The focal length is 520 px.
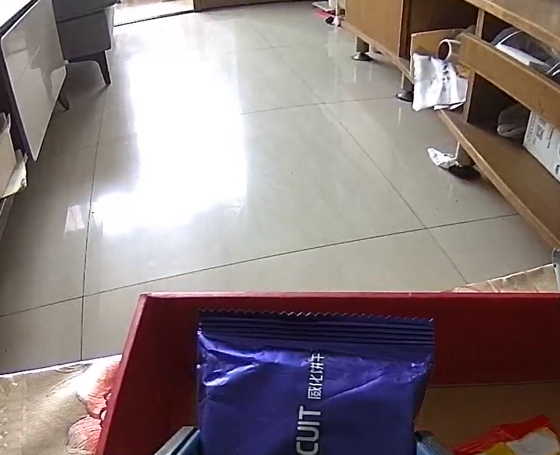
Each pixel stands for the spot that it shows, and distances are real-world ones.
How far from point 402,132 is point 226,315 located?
108.5 centimetres

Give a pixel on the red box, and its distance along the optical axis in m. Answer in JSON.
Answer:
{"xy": [496, 325], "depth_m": 0.255}

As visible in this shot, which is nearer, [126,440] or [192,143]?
[126,440]

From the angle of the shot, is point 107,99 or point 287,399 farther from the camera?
point 107,99

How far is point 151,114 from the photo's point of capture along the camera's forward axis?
1.32 meters

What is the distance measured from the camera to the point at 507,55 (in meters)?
0.73

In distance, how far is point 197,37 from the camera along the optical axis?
194.1cm

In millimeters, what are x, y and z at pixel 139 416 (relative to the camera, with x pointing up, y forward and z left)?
(-88, 226, 68)

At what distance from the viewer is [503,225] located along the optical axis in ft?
2.86

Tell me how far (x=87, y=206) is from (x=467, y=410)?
86.9 cm

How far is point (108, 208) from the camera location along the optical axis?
3.155 feet

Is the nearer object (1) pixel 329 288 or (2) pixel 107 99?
(1) pixel 329 288

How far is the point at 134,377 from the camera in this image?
23.1 centimetres

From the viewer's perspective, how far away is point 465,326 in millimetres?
257

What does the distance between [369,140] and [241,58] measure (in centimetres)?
72.7

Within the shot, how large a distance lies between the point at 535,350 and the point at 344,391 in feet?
0.59

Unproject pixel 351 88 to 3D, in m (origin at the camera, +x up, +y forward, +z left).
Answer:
(0.397, 1.410, -0.196)

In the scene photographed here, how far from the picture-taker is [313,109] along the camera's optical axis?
1290 millimetres

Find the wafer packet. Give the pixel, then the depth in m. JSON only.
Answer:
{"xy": [309, 449], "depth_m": 0.131}
